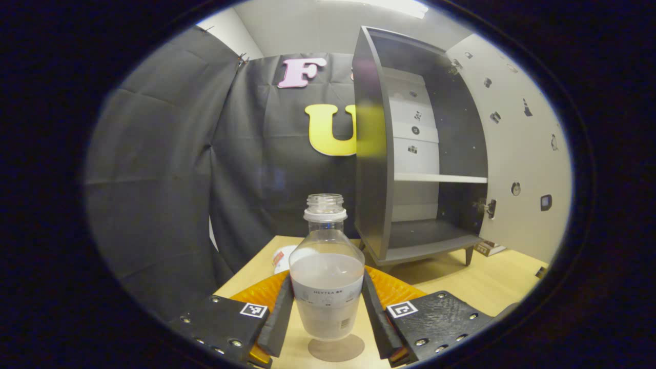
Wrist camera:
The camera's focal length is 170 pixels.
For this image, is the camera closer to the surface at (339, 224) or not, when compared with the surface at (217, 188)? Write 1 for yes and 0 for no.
1

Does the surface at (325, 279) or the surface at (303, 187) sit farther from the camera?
surface at (303, 187)

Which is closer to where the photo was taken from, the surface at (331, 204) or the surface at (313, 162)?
surface at (331, 204)

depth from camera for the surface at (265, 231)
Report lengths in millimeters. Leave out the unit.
742

